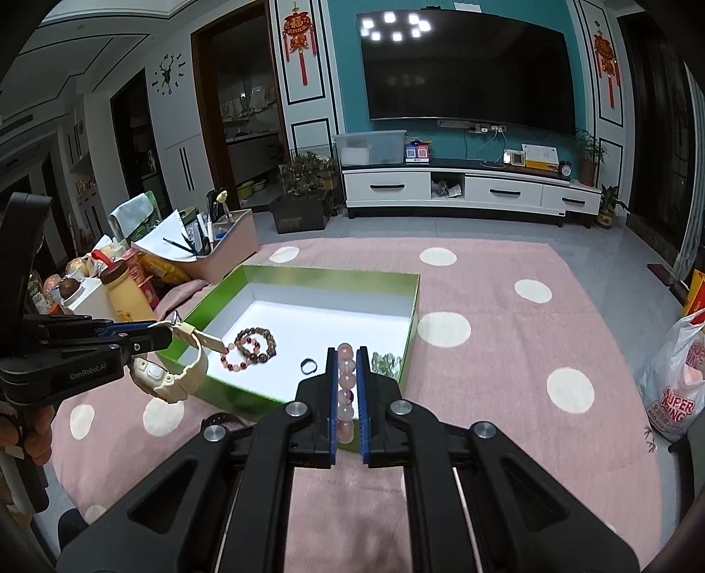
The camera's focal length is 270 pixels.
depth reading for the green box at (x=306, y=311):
40.3 centimetres
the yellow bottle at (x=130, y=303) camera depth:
36.2 centimetres
